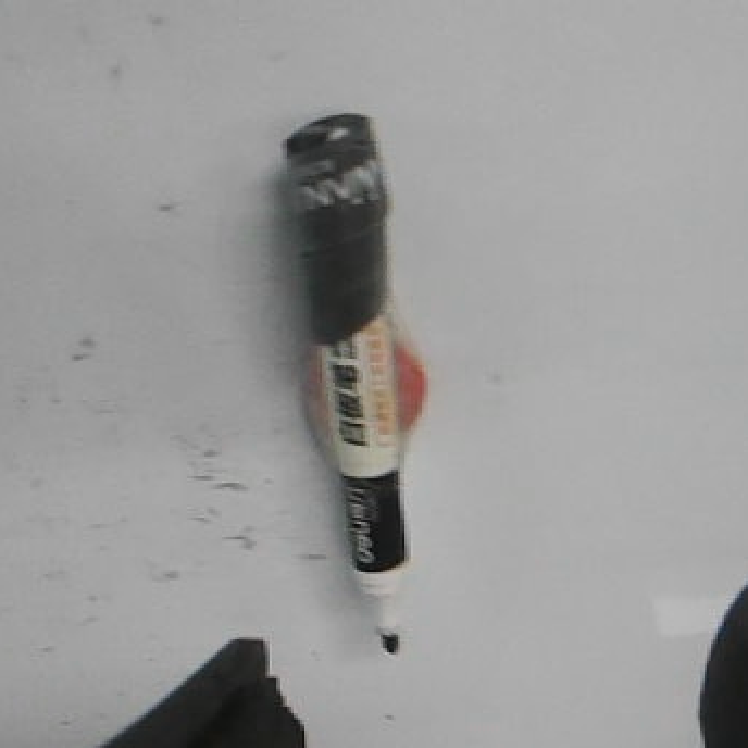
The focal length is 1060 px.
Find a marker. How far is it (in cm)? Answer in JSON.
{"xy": [333, 157], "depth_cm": 21.8}
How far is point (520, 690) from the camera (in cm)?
32.5
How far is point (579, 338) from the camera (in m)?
0.272
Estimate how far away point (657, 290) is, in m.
0.268
